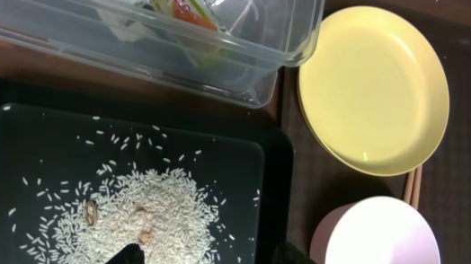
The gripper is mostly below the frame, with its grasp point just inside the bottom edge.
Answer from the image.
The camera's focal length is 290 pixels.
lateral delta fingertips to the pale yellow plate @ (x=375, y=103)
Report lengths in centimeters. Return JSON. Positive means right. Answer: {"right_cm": 19.0}
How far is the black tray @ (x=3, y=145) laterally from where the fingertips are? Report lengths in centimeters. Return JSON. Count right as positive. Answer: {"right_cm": -17.1}
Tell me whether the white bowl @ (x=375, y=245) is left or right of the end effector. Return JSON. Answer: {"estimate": "right"}
